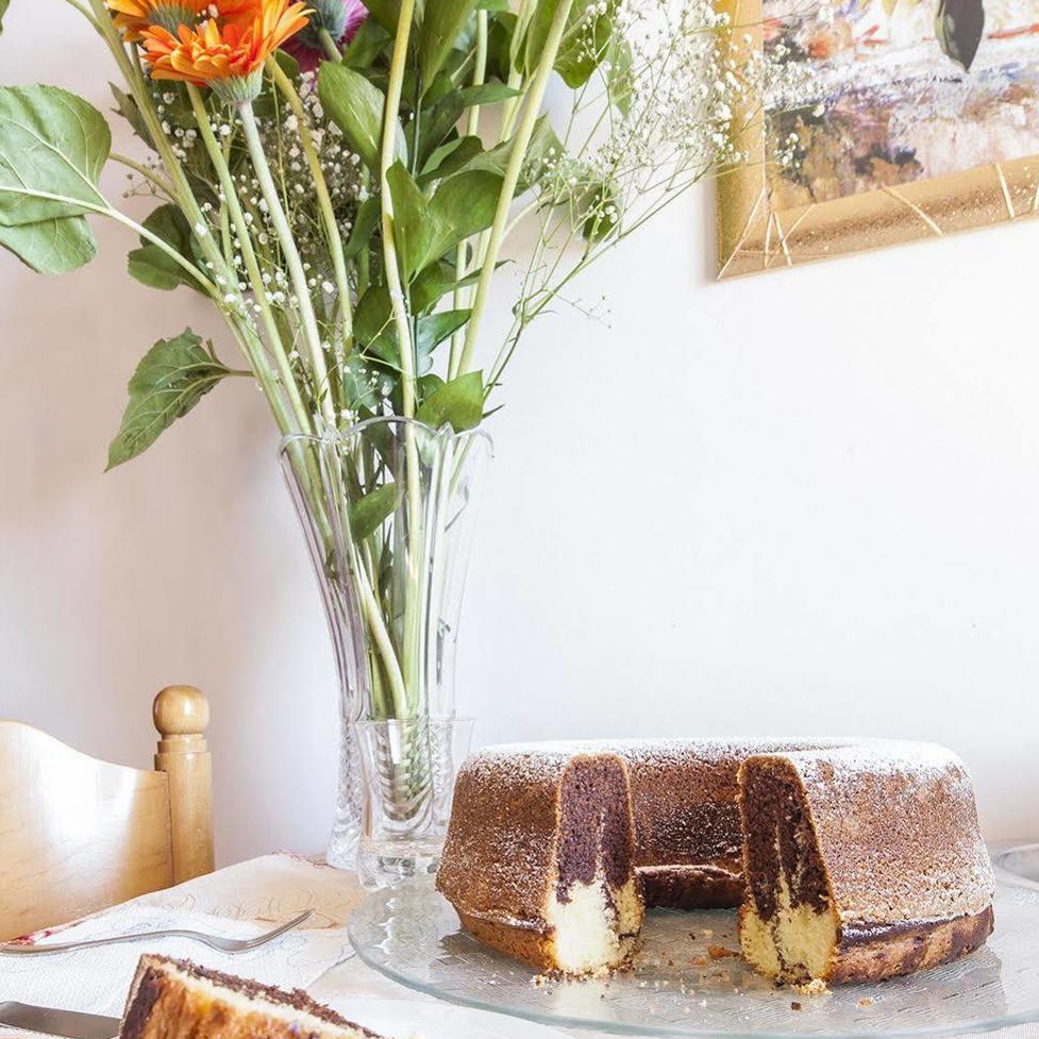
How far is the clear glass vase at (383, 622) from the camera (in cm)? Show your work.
Endpoints: (386, 418), (345, 871)
Real span: about 37.8 cm
Span in pixels = sqrt((386 - 345)^2 + (871 - 418)^2) = 455 px
Focal length: about 1280 px
Depth = focal length * real span / span in pixels = 1280 * 37.8 / 455 = 106.3 cm
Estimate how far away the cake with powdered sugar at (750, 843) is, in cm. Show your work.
Endpoints: (440, 864), (990, 864)
Real span: about 31.4 cm
Span in pixels = 990 - 440 = 550 px
Depth = focal length * real span / span in pixels = 1280 * 31.4 / 550 = 73.1 cm
